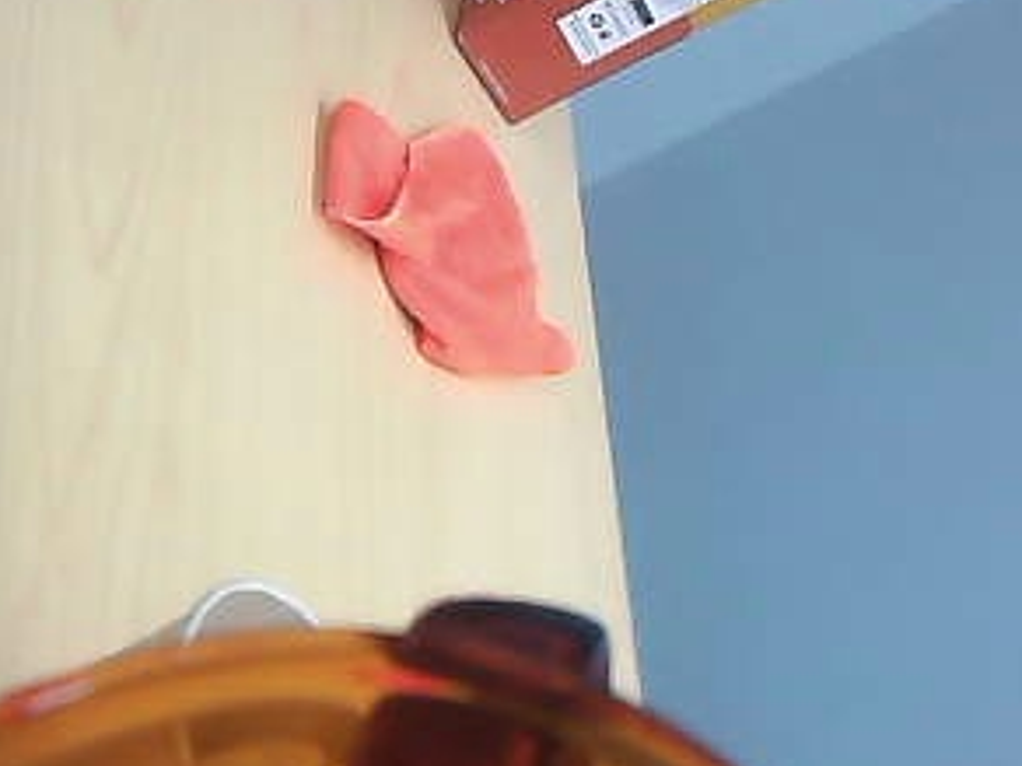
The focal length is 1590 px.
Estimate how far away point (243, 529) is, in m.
0.543
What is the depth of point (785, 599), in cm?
200.4
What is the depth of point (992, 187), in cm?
215.8
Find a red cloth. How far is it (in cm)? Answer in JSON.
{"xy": [428, 201], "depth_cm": 70.8}
